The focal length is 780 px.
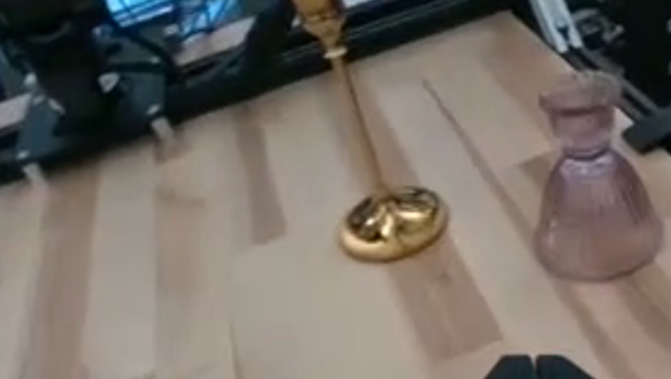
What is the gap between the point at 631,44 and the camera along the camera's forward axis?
738 mm

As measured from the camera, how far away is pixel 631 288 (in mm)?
380

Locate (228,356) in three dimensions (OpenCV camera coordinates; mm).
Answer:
(-58, 92, 439)

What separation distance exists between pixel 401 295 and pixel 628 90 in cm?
23.7

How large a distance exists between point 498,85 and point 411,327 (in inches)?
10.07

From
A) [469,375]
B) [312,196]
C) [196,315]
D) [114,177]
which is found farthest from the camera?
[114,177]

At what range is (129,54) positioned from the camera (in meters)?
0.708

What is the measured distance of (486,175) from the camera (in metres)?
0.506

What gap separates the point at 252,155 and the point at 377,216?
176mm

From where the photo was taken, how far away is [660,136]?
0.465 metres

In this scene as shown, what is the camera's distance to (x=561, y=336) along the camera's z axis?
370 mm

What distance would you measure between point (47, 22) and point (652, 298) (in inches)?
20.18

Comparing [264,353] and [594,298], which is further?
[264,353]

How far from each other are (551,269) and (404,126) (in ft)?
0.695

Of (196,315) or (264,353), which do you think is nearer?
(264,353)

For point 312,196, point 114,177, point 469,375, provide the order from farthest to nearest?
point 114,177
point 312,196
point 469,375

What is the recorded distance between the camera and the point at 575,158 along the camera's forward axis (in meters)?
0.384

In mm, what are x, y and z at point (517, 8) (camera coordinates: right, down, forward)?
(163, -161, 695)

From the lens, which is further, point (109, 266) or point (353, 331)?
point (109, 266)

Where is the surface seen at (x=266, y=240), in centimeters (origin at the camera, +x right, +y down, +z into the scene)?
(-4.3, 3.4, 52.1)

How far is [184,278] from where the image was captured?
0.516m

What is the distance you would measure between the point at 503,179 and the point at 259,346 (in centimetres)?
18.4

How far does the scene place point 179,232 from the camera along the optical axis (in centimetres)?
56.3
